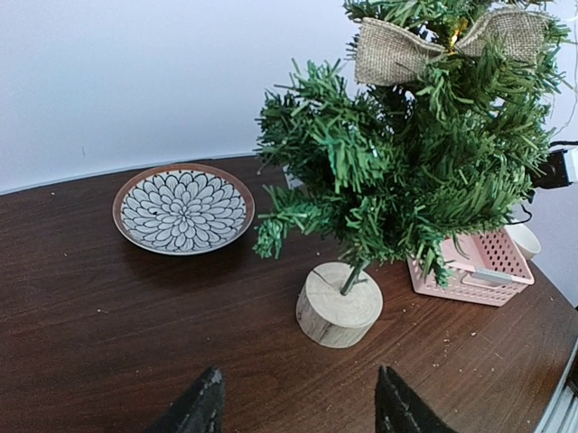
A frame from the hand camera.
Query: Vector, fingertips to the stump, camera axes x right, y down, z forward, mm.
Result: 40, 46, 213
